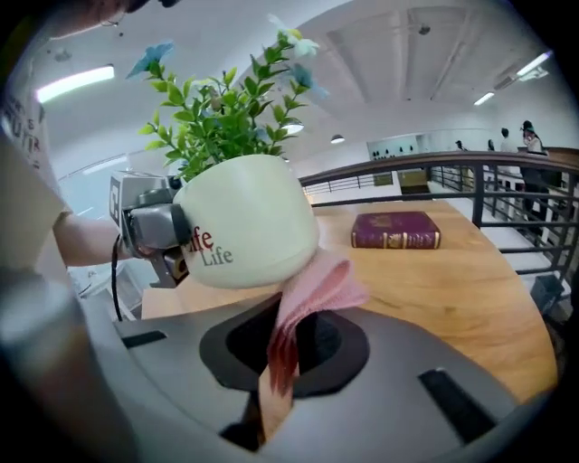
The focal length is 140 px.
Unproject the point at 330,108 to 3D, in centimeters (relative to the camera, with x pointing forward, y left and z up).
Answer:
(359.2, -131.3, 392.7)

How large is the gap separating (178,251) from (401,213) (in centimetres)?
52.8

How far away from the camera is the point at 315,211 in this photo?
81.5 cm

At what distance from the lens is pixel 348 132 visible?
4288 millimetres

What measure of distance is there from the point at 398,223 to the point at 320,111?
511.4cm

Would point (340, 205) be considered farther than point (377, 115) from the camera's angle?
No

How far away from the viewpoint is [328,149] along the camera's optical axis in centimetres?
494.7

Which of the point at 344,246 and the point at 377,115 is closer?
the point at 344,246

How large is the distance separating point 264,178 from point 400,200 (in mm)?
851

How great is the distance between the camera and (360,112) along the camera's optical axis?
11.699 feet

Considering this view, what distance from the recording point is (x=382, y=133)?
390.0 centimetres

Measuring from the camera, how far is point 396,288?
0.195 meters

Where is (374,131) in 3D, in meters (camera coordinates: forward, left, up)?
(3.960, -3.049, 3.534)

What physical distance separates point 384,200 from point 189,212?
0.865 metres

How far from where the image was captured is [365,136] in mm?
4192

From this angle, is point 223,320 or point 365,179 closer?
point 223,320

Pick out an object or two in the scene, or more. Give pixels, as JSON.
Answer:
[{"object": "folded pink cloth", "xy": [312, 290]}]

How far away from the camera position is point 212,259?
0.251 ft
